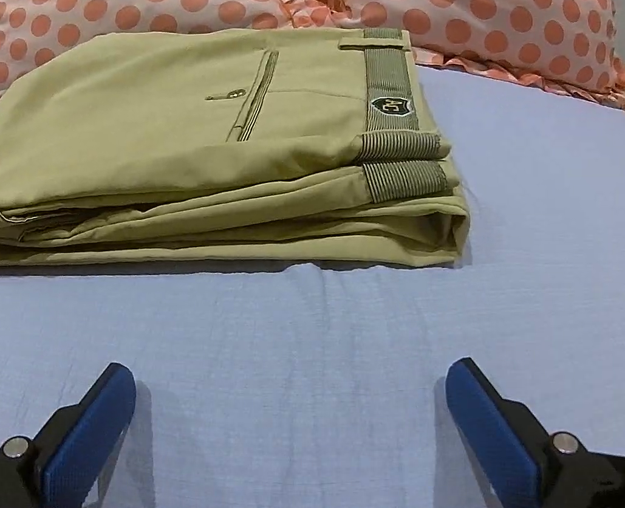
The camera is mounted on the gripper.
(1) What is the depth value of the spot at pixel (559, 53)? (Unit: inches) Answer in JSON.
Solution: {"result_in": 11.8}
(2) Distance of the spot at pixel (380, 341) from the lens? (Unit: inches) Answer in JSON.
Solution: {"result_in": 4.8}
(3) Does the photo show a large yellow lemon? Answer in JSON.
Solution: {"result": false}
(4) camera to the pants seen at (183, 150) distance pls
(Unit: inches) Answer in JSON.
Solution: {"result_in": 5.2}
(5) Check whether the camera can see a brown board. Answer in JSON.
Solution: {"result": false}
